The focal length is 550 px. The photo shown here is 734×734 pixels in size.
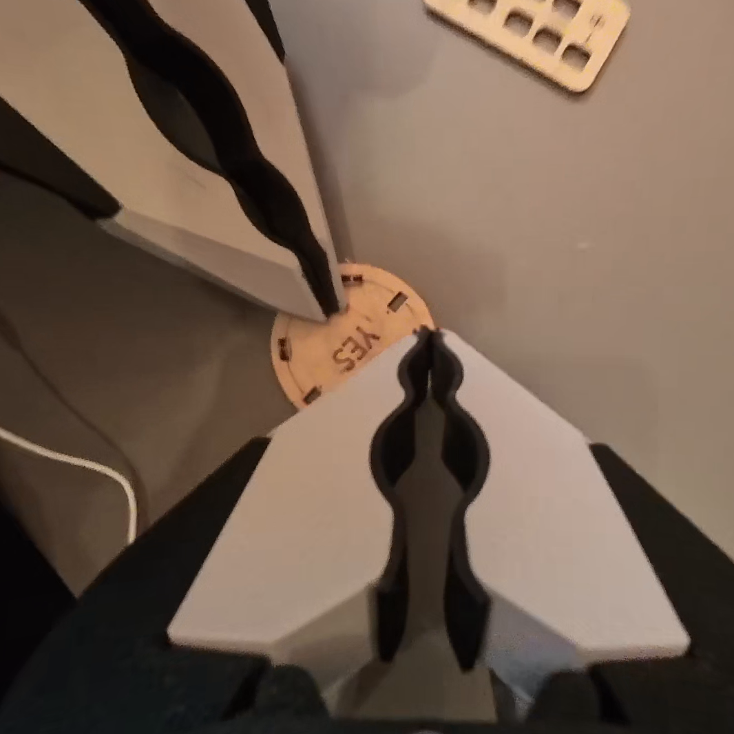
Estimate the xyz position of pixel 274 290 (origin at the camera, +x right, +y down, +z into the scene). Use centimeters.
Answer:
(-2.3, -2.0, 15.3)

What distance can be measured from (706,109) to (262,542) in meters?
0.162

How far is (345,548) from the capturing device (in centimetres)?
7.5

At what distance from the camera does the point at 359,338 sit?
0.575 ft

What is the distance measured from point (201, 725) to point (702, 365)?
0.159 m

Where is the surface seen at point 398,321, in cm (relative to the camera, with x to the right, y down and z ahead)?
(1.1, -1.4, 17.2)

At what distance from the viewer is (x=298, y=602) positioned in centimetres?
6.9

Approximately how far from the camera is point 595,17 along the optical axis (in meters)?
0.148

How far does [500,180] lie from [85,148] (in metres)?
0.105

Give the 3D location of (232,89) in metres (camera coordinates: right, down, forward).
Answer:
(-0.030, -0.064, 0.135)

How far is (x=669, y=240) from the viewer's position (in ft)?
0.506

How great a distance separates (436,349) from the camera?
0.124 m

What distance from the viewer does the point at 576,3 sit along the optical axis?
15.1 centimetres

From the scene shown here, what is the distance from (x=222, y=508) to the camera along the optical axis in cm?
8.4

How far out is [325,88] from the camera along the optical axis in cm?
16.9
